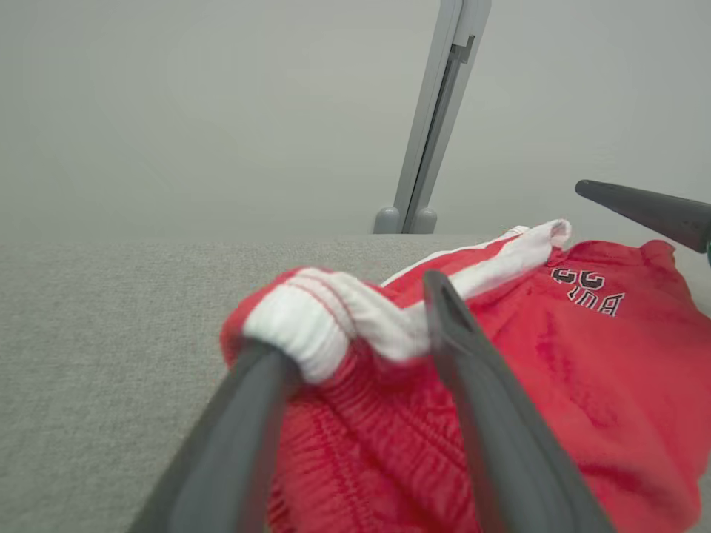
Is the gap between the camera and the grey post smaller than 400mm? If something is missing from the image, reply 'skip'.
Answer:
no
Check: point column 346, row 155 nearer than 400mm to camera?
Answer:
no
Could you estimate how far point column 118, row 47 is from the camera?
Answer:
390mm
